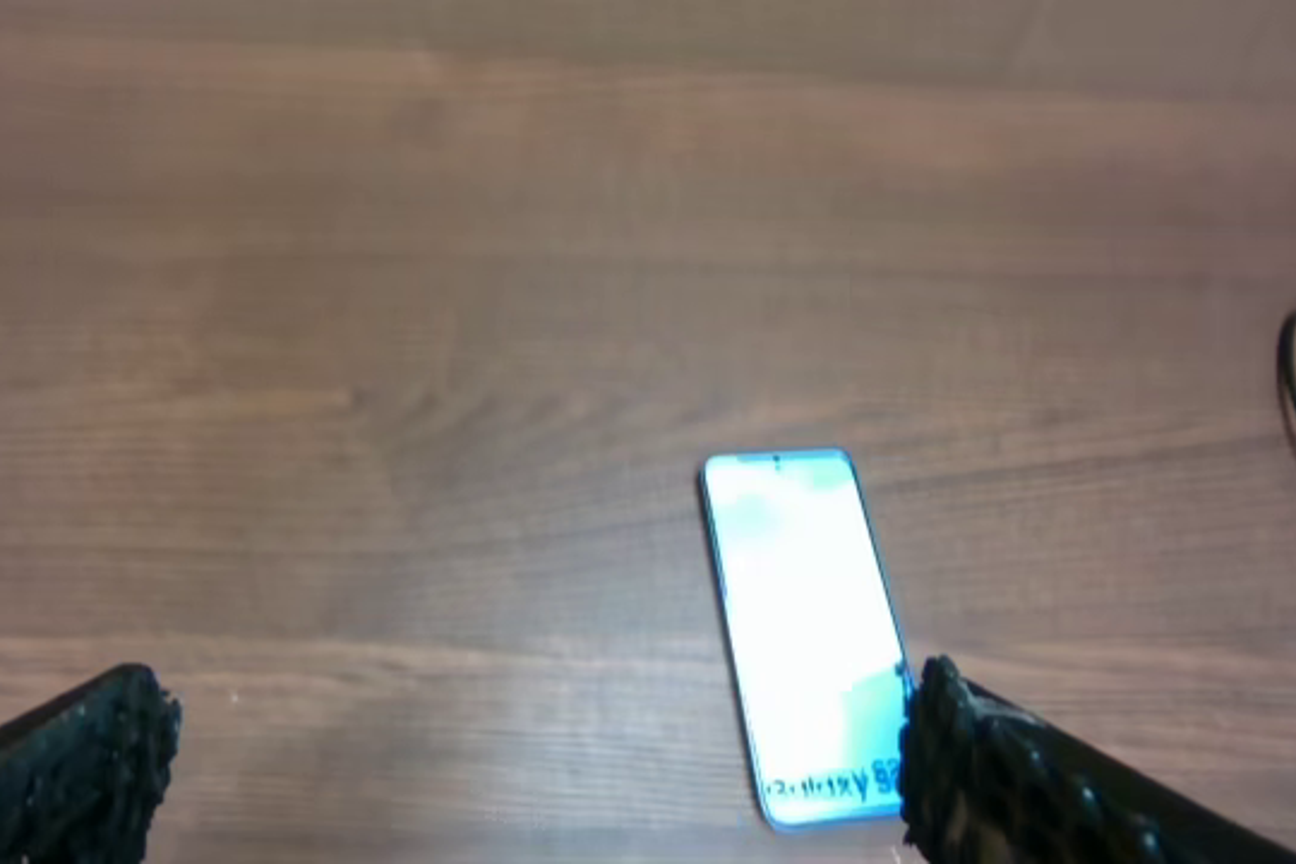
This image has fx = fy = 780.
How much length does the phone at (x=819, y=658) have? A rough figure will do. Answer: Judging from the image, the phone at (x=819, y=658) is about 16 centimeters long.
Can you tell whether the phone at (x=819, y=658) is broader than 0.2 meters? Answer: No
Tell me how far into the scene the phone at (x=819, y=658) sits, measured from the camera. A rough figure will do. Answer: The camera sees the phone at (x=819, y=658) at a depth of 33 centimeters.
